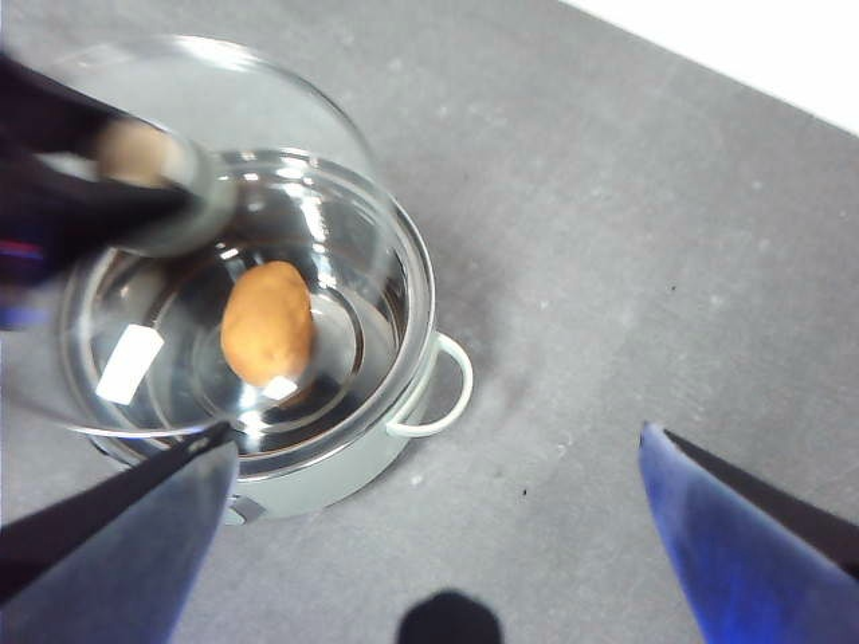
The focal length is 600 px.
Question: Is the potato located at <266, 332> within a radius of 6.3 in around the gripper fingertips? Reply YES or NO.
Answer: NO.

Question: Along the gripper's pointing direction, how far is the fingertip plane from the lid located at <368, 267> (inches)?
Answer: 12.7 in.

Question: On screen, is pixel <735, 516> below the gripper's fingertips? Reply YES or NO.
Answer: YES.

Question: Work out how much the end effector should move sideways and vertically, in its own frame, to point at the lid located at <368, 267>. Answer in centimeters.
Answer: Left by 5.3 cm, down by 5.5 cm.

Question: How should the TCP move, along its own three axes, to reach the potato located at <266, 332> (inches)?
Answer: Left by 4.6 in, down by 3.3 in, forward by 10.5 in.

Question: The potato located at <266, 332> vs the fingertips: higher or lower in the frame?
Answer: Higher.

